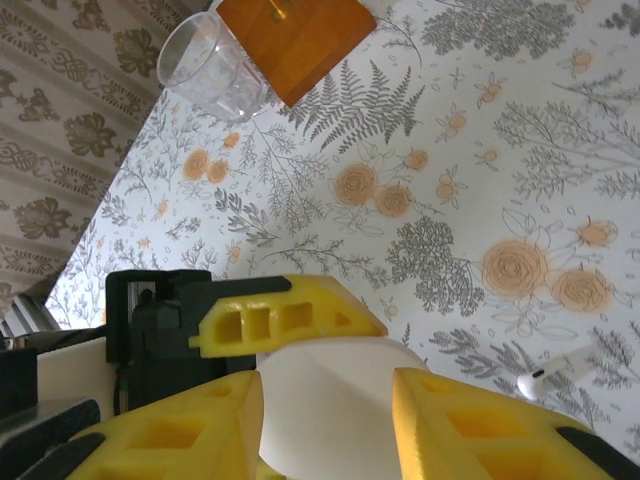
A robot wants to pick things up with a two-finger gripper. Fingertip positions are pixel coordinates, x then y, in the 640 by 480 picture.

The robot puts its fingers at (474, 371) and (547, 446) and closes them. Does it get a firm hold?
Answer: No

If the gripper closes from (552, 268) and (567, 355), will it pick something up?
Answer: No

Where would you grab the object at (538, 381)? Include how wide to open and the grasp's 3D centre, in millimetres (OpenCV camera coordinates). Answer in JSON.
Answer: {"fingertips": [[500, 371], [567, 395]], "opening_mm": 38, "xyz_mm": [132, 90, 243]}

